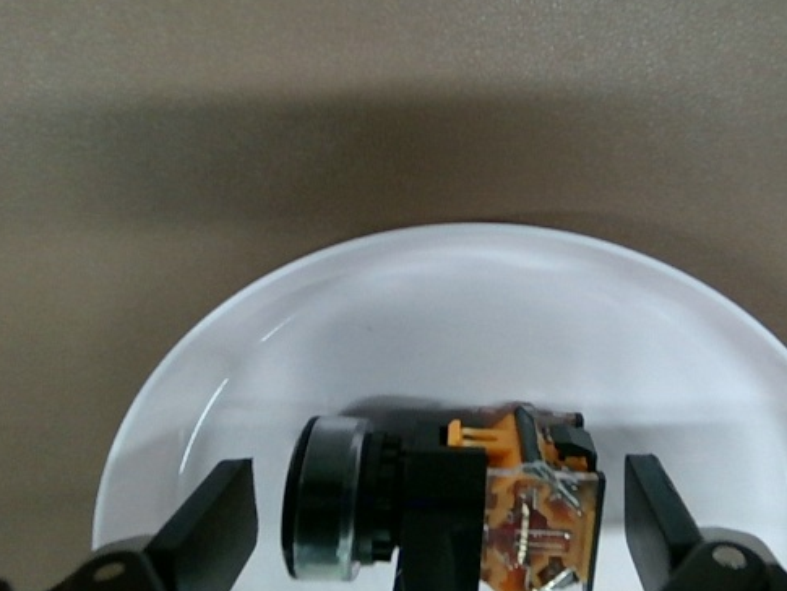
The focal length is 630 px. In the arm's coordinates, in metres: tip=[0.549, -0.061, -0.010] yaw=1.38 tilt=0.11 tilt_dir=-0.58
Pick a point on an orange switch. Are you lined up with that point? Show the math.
Orange switch: at (447, 513)
Going straight down, the gripper lands at: (439, 468)
Error right in the image ≈ 0.005 m
Error up in the image ≈ 0.010 m (as if seen from straight overhead; perspective puts the point's pixel below the landing spot)
Image right, in the arm's axes = (cos(yaw), sin(yaw)) = (cos(1.38), sin(1.38)) = (0.190, 0.982)
Image up, in the arm's axes = (-sin(yaw), cos(yaw)) = (-0.982, 0.190)
Move = error right × image right + error up × image up = 0.005 × (0.190, 0.982) + 0.010 × (-0.982, 0.190) = (-0.009, 0.007) m
Target = tip + move = (0.549, -0.061) + (-0.009, 0.007) = (0.540, -0.054) m
Length of the move = √((-0.009)² + 0.007²) = 0.011 m
Lined up (within 0.02 m)? 0.011 < 0.02, so yes
